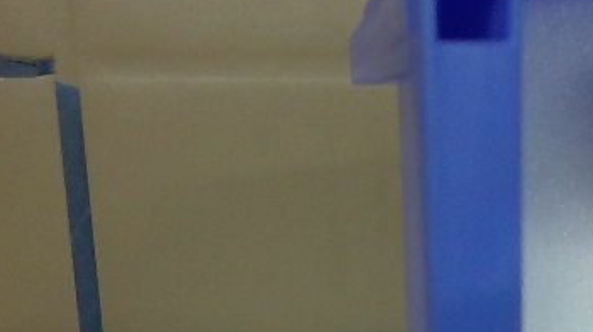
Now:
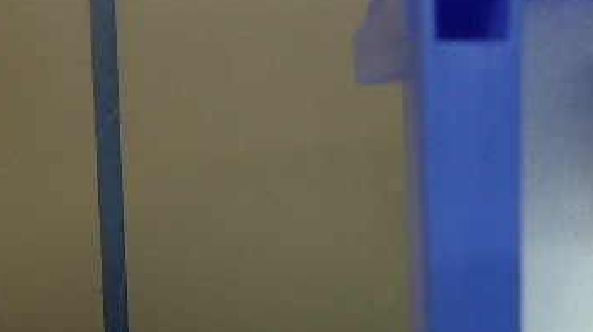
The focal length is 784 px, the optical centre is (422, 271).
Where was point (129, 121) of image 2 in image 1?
[101, 221]
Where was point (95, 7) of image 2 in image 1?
[63, 117]
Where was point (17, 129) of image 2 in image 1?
out of view
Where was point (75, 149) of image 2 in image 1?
[51, 249]
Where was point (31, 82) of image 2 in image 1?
[7, 188]
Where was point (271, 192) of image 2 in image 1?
[238, 282]
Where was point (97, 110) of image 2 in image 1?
[70, 212]
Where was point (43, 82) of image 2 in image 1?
[18, 188]
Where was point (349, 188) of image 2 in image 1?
[312, 275]
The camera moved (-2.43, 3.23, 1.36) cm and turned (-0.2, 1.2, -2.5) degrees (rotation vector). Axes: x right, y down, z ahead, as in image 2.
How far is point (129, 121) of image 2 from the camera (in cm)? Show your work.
In image 1: (101, 221)
Lens distortion: small
Corrected for the turn = (101, 221) rotated by (0.2, -1.2, 2.5) degrees = (84, 203)
Shift in y = 203 − 121 = 82 px
Pixels from centre = 203 − 271 = -68 px
Depth = (focal length × move down − pixels from centre × move ahead) ÷ shift = (784 × 3.23 − (-68) × 1.36) ÷ 82 = (2532.32 − (-92.48)) ÷ 82 = 2624.8 ÷ 82 = 32.0 cm
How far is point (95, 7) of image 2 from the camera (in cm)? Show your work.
In image 1: (63, 117)
Lens distortion: small
Corrected for the turn = (63, 117) rotated by (0.2, -1.2, 2.5) degrees = (50, 97)
Shift in y = 97 − 7 = 90 px
Pixels from centre = 97 − 271 = -174 px
Depth = (focal length × move down − pixels from centre × move ahead) ÷ shift = (784 × 3.23 − (-174) × 1.36) ÷ 90 = (2532.32 − (-236.64)) ÷ 90 = 2768.96 ÷ 90 = 30.8 cm
